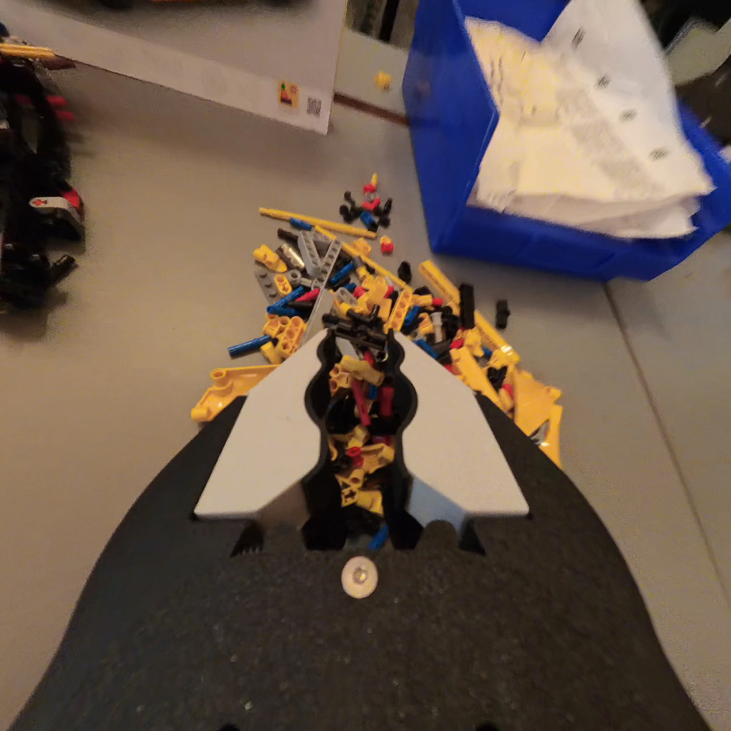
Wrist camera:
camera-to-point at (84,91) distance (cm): 22.8
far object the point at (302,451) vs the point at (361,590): point at (302,451)
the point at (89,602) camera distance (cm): 5.0
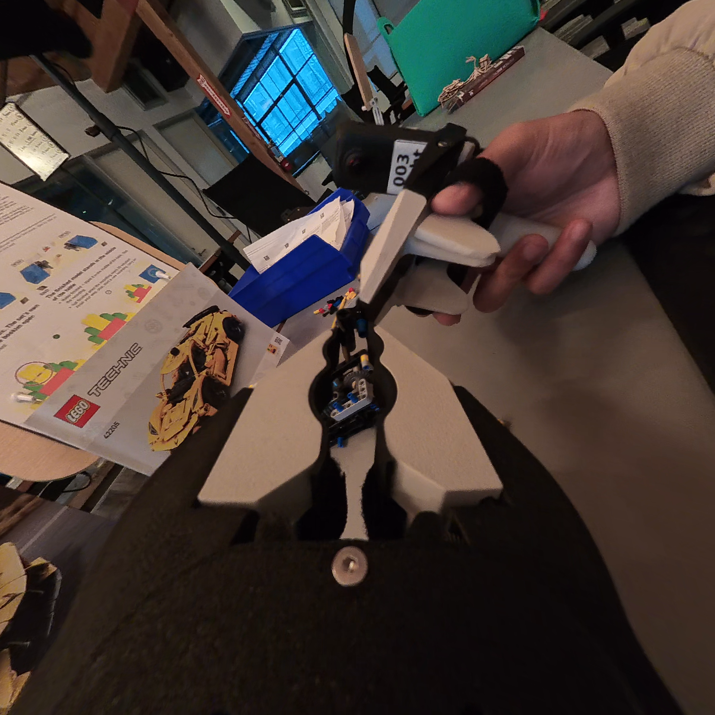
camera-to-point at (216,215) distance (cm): 458.9
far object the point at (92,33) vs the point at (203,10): point at (203,10)
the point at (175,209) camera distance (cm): 419.7
